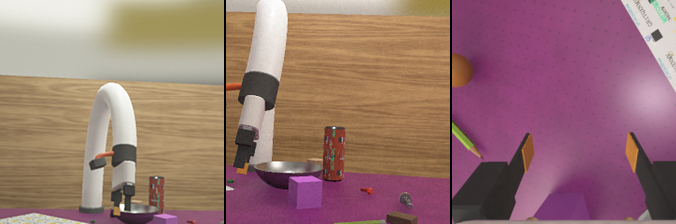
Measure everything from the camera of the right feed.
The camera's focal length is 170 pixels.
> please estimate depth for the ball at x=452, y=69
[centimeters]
20.0 centimeters
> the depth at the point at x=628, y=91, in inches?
6.3 inches
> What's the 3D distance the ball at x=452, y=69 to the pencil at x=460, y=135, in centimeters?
10.2 centimeters
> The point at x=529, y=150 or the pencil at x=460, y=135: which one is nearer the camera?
The point at x=529, y=150
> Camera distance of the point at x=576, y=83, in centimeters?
18.0 centimeters
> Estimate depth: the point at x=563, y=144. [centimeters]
20.3 centimeters
